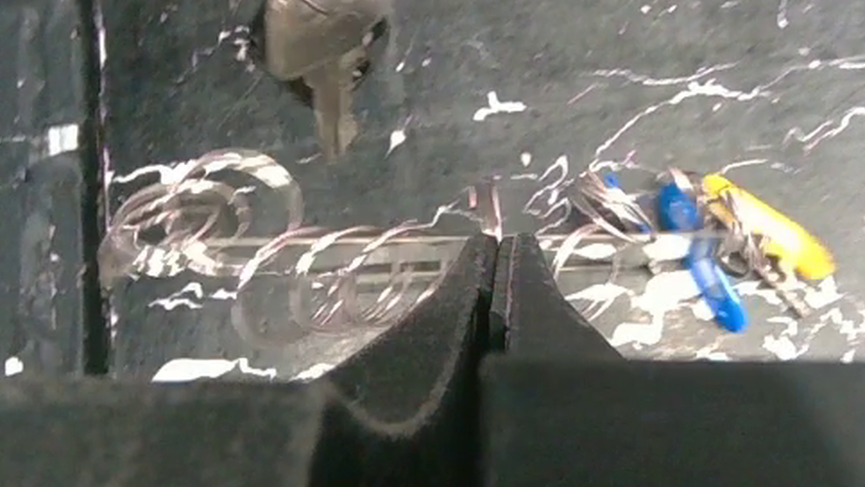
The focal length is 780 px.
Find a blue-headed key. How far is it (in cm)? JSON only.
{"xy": [674, 203], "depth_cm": 23.7}
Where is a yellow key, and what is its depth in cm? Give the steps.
Position in the image: (788, 244)
Endpoints: (705, 177), (827, 276)
Apparent span = √((827 - 705)² + (276 - 177)²) = 157 px
Physical span ≈ 4.8 cm
Depth = focal length × physical span / apparent span = 780 × 4.8 / 157 = 23.8 cm
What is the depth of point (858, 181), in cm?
25.0
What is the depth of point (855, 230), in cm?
24.6
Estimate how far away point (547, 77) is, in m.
0.26
